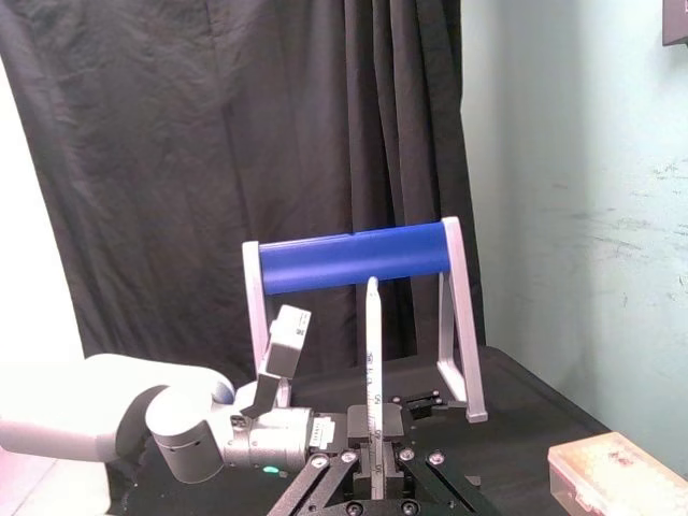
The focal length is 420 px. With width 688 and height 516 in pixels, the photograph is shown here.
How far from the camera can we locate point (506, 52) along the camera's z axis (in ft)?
3.506

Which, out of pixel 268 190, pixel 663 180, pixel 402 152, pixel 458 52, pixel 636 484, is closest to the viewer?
pixel 636 484

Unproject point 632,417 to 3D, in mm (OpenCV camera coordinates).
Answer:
(581, 313, 857)

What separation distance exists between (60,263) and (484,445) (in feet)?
4.629

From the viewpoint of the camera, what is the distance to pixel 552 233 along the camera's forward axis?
39.94 inches

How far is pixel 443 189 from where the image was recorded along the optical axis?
0.901 meters

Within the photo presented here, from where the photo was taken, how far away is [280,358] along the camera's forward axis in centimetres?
31.3

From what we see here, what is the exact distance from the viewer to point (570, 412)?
1.881ft

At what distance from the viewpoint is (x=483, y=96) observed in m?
1.213

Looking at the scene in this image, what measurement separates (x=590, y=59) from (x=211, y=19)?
970 millimetres

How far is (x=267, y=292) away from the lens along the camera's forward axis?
0.568 meters

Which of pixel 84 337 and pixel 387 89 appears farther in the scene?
pixel 84 337

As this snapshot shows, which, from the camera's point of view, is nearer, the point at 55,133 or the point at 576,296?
the point at 576,296

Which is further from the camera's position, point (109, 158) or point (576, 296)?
point (109, 158)

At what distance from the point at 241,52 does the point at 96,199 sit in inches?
25.69

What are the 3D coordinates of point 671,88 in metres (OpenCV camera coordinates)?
(0.509, -0.278, 0.662)

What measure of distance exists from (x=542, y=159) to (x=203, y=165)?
927 mm

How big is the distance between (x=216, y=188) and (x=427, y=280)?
27.37 inches

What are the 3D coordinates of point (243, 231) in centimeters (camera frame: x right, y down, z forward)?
(-31.6, -10.0, 127.6)

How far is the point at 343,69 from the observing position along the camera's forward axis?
1104 mm

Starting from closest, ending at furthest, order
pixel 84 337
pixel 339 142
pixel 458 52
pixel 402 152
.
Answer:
pixel 402 152
pixel 458 52
pixel 339 142
pixel 84 337

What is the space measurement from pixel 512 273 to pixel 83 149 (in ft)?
4.474

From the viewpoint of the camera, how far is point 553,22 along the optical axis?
890 mm
